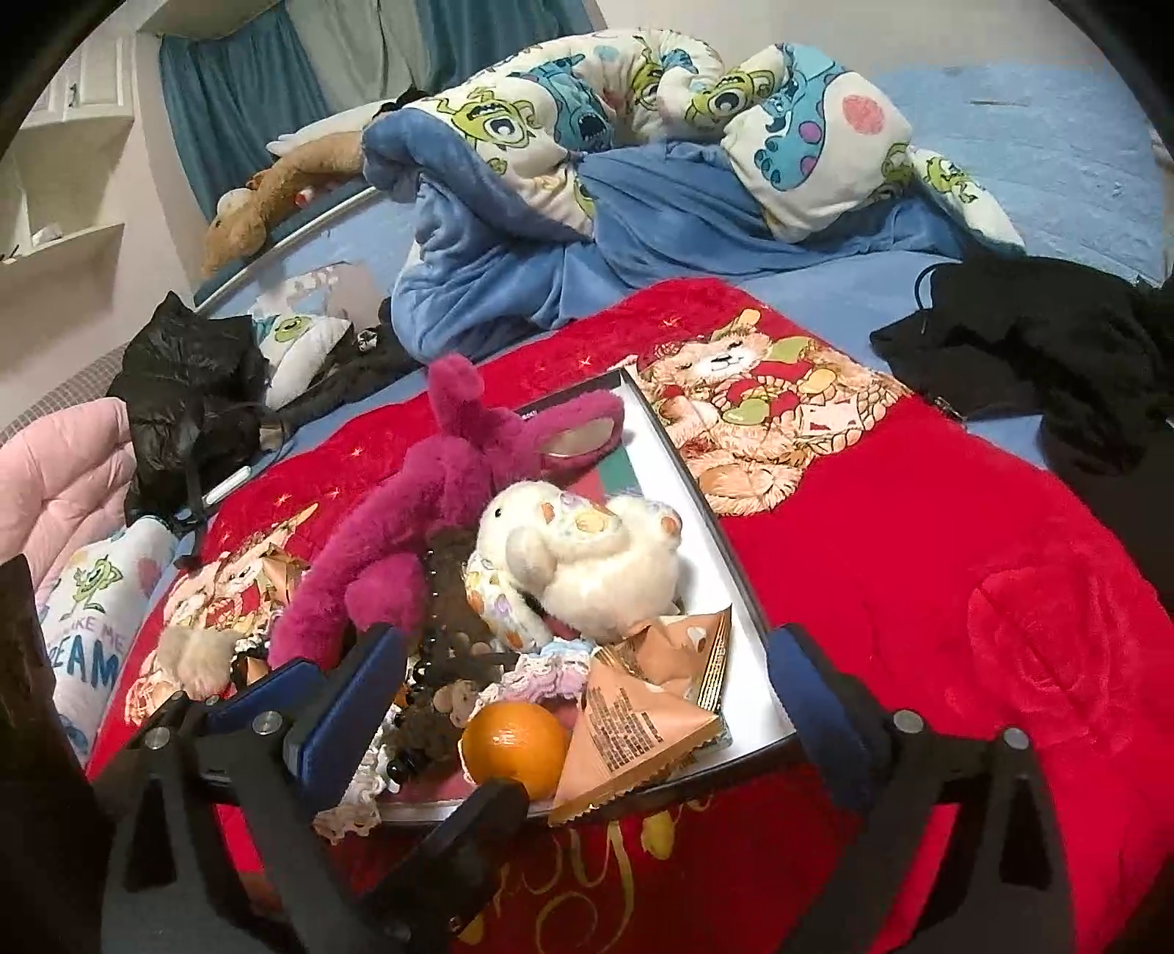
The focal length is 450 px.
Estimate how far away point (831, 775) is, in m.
0.068
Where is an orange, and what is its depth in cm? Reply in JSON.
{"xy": [511, 740], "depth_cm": 13.5}
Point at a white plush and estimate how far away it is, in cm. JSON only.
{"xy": [601, 568], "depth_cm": 16.5}
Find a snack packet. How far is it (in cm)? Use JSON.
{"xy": [633, 730], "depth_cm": 12.4}
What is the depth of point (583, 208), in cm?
68.3
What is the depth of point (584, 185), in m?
0.690
